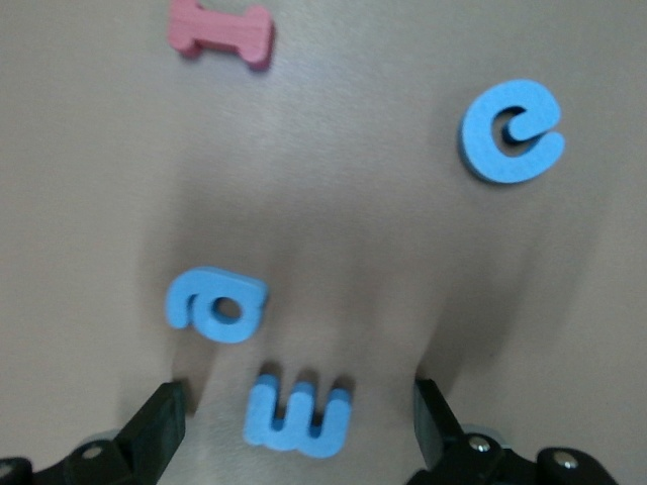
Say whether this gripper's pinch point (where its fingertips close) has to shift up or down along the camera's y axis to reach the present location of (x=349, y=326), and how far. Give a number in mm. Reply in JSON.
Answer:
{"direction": "up", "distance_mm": 30}

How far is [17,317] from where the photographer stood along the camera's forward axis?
0.146 metres

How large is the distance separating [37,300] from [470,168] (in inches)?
6.49

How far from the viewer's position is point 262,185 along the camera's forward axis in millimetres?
137

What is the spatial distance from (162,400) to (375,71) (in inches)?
5.20

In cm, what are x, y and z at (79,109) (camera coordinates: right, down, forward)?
(-8.6, -4.7, 13.5)

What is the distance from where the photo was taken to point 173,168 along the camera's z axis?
137 mm

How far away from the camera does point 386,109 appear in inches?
5.19

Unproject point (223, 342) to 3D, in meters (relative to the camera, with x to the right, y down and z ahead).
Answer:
(-0.036, 0.035, 0.139)

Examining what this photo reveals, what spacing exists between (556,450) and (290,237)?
0.323 feet

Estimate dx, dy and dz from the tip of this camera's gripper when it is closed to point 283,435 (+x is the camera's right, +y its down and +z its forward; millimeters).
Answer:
(-5, 10, -22)

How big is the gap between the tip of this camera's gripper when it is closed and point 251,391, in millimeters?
29

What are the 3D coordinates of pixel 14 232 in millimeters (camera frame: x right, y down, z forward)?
(-114, -4, 142)

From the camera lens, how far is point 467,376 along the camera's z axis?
0.144 metres

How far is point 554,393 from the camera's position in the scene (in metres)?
0.144

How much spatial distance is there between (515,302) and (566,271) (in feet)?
0.068

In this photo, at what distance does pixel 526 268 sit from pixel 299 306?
82mm

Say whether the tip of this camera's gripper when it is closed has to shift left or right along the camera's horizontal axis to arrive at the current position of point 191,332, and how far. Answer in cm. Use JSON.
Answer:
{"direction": "left", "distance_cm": 3.9}

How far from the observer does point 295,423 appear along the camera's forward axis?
0.141 metres

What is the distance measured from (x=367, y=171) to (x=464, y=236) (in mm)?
41

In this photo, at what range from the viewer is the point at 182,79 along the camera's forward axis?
0.434 ft

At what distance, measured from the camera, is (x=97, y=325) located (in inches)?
5.74
